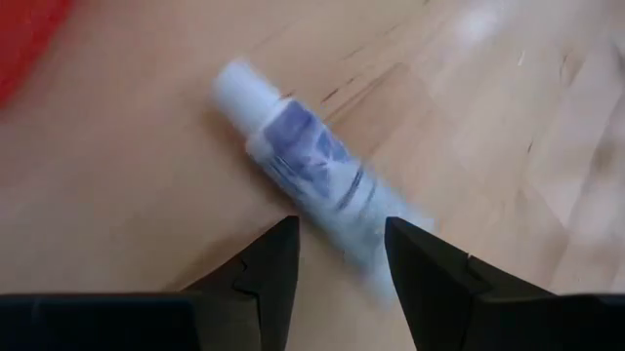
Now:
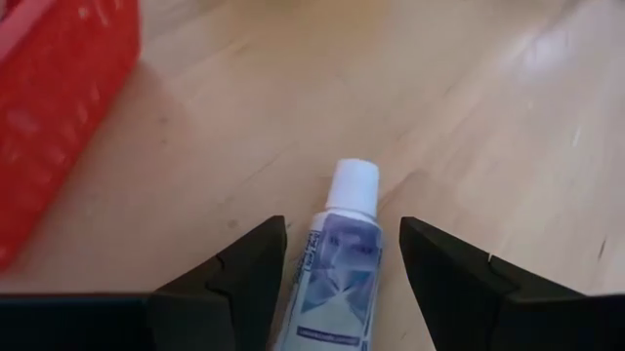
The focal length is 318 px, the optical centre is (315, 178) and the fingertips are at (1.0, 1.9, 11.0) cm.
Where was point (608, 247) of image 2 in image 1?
[535, 145]
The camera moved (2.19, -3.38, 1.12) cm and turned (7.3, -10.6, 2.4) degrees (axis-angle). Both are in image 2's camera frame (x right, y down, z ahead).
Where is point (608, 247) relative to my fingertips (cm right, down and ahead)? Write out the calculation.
In image 1: (535, 145)
Lens distortion: small
Without the rotation = (535, 145) rotated by (-7.3, 10.6, -2.4) degrees = (633, 172)
Disparity in y = 172 − 247 = -75 px
Pixels from centre = 172 − 178 = -6 px
Depth = (focal length × move down − pixels from centre × move ahead) ÷ disparity = (318 × (-3.38) − (-6) × 1.12) ÷ (-75) = (-1074.84 − (-6.72)) ÷ (-75) = -1068.12 ÷ (-75) = 14.2 cm
Right of the camera ≈ 13.3 cm
Down from the camera ≈ 3.1 cm
Offset = (right, down, depth) − fingertips = (13.3, 3.1, 14.2) − (1.0, 1.9, 11.0) = (12.3, 1.2, 3.2) cm
Is that point where the fingertips would close? no
